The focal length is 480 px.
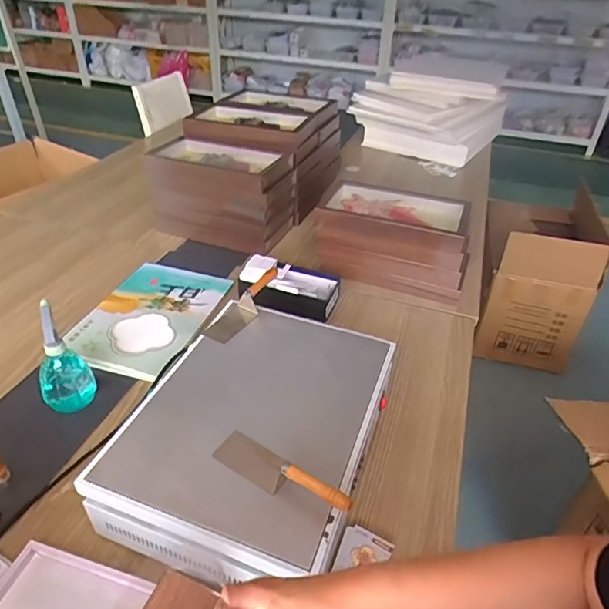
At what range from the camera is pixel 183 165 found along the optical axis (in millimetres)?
1212

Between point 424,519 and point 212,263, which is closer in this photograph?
point 424,519

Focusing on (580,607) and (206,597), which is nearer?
(206,597)

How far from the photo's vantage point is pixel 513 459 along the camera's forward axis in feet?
4.503

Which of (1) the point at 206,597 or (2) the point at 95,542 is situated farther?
(2) the point at 95,542

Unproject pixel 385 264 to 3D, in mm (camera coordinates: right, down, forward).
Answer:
(196, -96, 1156)

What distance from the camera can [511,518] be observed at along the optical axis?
1366 mm

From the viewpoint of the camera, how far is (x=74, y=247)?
1.304m

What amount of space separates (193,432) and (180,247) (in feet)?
2.539

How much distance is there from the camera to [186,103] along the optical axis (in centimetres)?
207.0

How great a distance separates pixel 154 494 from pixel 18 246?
1007 millimetres

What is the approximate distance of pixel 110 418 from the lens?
0.797m

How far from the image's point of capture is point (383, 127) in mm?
1885

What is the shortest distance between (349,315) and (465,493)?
0.696 m

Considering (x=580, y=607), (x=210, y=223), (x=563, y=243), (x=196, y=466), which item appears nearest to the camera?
(x=580, y=607)

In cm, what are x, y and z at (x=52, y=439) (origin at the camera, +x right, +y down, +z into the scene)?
(-43.5, 23.3, 83.1)

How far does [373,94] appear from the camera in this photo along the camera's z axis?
1785 mm

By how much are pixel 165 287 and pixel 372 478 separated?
2.098 feet

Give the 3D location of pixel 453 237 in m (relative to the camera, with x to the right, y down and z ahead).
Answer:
(0.325, -0.147, 1.046)

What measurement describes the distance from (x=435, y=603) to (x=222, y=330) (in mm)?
556

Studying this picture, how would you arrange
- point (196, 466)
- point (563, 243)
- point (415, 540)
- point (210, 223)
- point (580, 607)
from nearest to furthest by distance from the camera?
point (580, 607) → point (196, 466) → point (415, 540) → point (210, 223) → point (563, 243)

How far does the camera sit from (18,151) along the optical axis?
1.926 m

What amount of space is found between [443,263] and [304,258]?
354 mm
